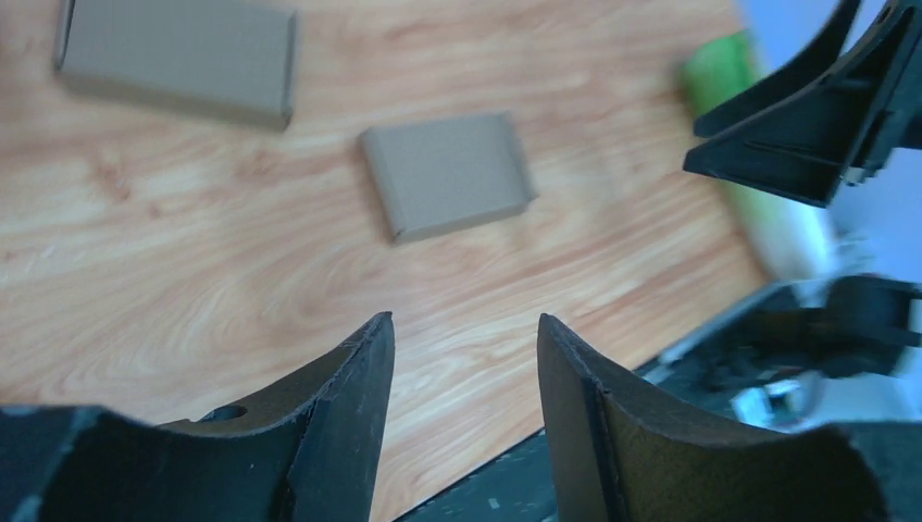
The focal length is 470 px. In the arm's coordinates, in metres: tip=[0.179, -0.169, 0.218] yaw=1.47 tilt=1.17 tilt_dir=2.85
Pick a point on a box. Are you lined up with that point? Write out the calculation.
Box: pixel (190, 57)
Spot straight below the gripper: (343, 351)
Offset right in the picture ≈ -0.118 m
Offset up in the picture ≈ 0.184 m
Picture right, in the arm's axes = (cos(yaw), sin(yaw)) = (cos(1.47), sin(1.47)) = (0.101, 0.995)
Picture up, in the arm's axes = (-sin(yaw), cos(yaw)) = (-0.995, 0.101)
Move = offset right * picture right + offset up * picture up = -0.118 * (0.101, 0.995) + 0.184 * (-0.995, 0.101) = (-0.195, -0.099) m
Goal = tip + move = (0.179, -0.169) + (-0.195, -0.099) = (-0.016, -0.268) m
Length of the move = sqrt((-0.195)^2 + (-0.099)^2) = 0.219 m
Lined up (within 0.02 m)? 0.219 >= 0.02, so no
